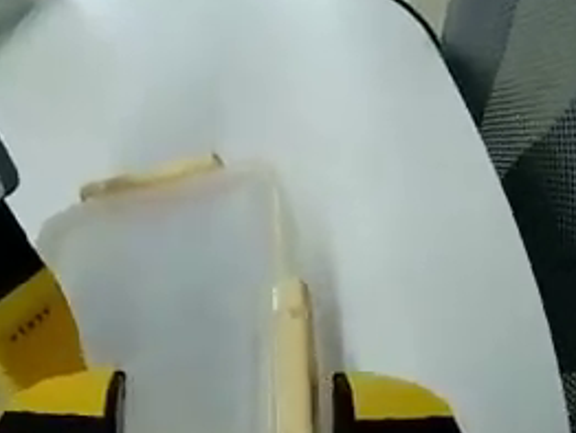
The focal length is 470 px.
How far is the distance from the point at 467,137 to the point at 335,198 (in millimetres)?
80

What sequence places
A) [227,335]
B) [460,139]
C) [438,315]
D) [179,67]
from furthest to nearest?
[179,67] → [460,139] → [227,335] → [438,315]

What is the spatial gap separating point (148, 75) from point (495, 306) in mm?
315

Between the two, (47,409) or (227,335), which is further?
(227,335)

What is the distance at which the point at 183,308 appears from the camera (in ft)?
0.737

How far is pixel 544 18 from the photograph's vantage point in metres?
0.199

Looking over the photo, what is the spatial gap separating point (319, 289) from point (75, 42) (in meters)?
0.420

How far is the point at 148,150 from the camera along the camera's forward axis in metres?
0.304

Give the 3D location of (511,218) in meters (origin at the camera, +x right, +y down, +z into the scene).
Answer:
(0.105, 0.004, 0.202)

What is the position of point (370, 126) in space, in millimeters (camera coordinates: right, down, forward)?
(48, -50, 260)

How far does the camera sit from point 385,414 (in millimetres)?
96

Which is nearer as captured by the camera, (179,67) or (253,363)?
(253,363)

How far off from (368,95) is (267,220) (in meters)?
0.101

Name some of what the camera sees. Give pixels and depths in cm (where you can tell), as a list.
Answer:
- yellow latches [293,374]
- clear container [196,365]
- white table [262,78]: 31.4 cm

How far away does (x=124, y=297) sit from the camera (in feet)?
0.780

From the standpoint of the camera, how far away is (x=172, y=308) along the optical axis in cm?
22.6

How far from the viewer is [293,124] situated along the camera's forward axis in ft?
0.916

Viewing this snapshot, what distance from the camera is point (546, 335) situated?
168mm
